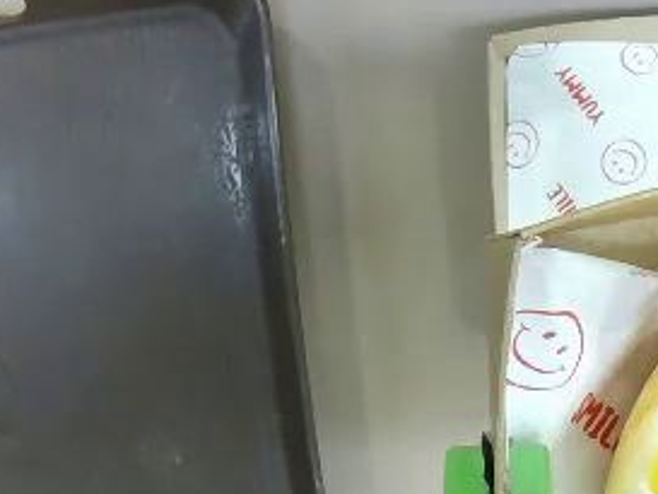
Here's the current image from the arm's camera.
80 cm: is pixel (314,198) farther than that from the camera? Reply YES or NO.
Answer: NO
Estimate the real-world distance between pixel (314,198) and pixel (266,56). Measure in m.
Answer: 0.06 m
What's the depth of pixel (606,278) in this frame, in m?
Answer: 0.14 m
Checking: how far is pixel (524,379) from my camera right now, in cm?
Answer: 14 cm
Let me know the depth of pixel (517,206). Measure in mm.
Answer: 328 mm
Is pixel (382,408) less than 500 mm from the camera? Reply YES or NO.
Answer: YES
